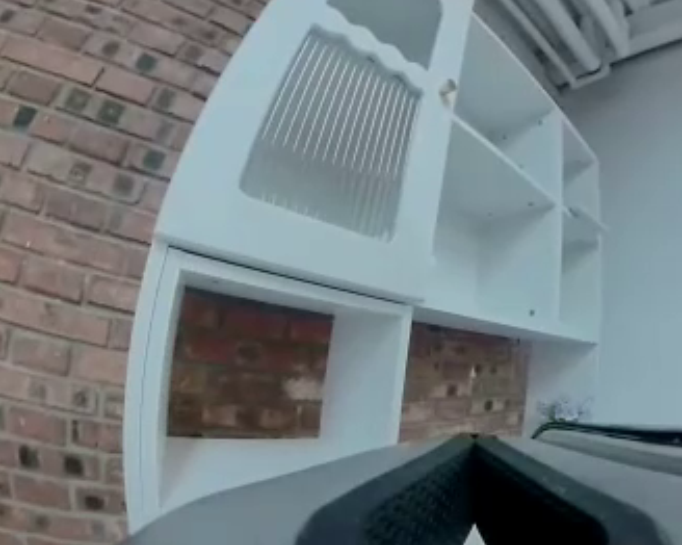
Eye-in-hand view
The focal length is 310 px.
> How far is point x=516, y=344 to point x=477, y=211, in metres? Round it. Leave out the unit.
0.51
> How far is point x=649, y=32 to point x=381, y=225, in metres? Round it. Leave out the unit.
1.71
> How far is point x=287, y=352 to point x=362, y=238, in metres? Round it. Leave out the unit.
0.36
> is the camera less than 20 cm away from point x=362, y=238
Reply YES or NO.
NO
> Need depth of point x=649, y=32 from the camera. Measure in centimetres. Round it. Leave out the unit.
76
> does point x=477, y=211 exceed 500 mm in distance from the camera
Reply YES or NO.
YES
